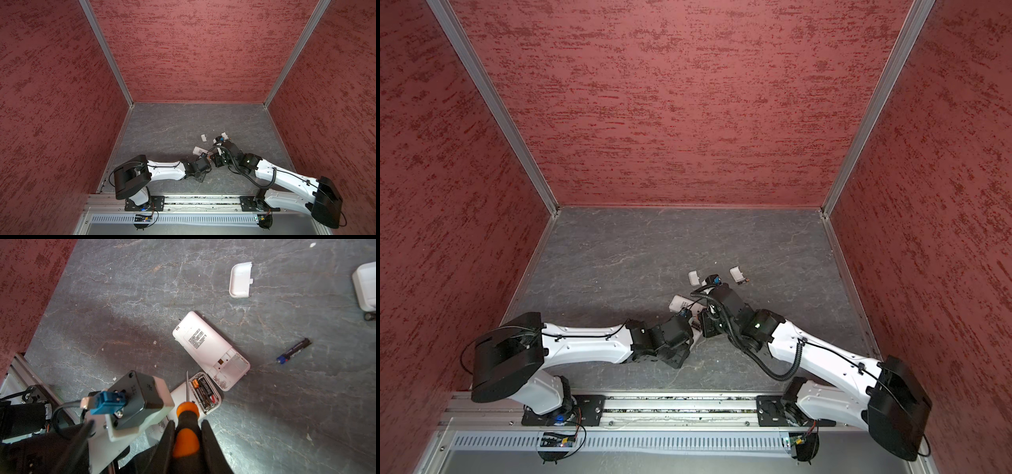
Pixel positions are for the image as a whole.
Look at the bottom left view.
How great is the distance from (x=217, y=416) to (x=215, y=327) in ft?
0.429

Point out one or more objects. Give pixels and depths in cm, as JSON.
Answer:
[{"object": "screwdriver", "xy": [186, 440], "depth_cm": 6.7}]

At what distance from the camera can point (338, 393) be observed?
154 mm

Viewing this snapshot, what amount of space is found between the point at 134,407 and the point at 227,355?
14.3 centimetres

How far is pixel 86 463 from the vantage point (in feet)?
0.396

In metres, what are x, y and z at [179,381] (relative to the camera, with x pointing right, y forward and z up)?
(-0.010, 0.227, -0.046)

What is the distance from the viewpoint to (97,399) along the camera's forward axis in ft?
0.270

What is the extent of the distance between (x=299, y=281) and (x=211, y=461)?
0.248 metres

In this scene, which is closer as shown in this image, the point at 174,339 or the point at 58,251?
the point at 174,339

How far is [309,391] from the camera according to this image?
6.47 inches

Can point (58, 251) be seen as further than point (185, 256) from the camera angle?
Yes

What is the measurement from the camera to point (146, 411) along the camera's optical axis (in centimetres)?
9.3

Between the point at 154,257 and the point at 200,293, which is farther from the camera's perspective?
the point at 154,257

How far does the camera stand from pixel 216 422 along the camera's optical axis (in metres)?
0.196

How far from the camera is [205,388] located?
198mm

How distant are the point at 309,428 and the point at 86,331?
1.533 ft

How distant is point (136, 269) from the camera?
12.63 inches

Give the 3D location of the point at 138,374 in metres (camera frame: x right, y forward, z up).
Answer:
(-0.036, 0.102, -0.016)
